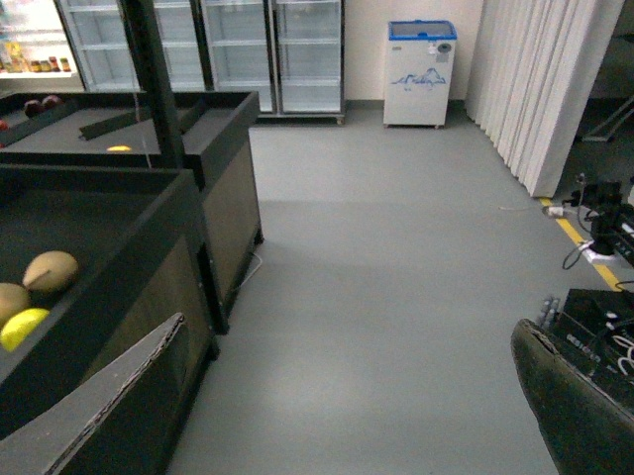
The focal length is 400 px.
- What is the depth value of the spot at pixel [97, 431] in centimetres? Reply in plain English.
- I'd say 6.5 cm.
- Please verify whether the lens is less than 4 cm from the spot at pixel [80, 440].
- no
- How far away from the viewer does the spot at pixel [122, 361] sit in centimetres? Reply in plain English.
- Maybe 7.9 cm.
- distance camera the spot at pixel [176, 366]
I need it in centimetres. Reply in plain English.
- Around 9.2 cm.
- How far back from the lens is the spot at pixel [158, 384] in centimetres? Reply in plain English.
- The depth is 8.3 cm.
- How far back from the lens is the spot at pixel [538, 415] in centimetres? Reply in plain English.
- Looks like 8.9 cm.
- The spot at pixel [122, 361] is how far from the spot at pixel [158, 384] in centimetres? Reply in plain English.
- Around 0.9 cm.
